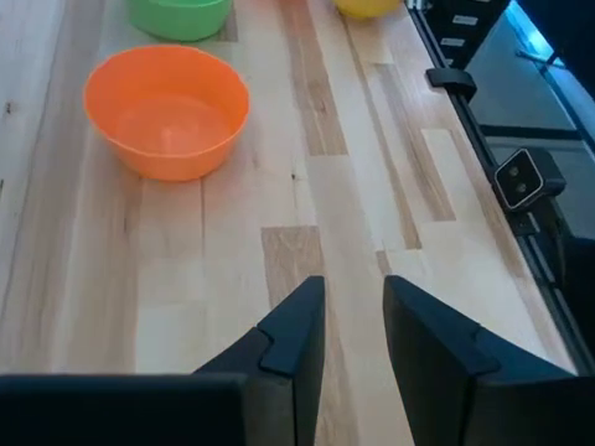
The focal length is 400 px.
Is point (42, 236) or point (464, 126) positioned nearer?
point (42, 236)

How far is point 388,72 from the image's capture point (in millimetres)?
452

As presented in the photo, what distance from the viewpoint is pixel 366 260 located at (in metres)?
0.317

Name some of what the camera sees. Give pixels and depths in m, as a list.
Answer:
- red-orange bowl (166, 109): 0.357 m

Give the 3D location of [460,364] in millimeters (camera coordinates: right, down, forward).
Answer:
(25, 22, 60)

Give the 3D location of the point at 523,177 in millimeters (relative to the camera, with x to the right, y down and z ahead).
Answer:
(203, -40, 347)

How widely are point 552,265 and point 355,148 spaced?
206mm

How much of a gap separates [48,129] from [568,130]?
225.6 cm

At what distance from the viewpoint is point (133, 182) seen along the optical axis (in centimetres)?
31.6

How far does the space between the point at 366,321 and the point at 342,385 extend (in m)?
0.049

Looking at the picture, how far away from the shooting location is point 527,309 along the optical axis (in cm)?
32.0

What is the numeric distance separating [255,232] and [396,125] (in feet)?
0.639

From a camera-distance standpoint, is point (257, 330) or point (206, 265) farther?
point (206, 265)

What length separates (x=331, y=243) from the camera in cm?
32.0

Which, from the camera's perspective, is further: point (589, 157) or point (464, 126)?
point (589, 157)

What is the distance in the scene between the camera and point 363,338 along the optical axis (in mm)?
283

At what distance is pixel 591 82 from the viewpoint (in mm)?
2008

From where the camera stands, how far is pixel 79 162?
1.041 feet
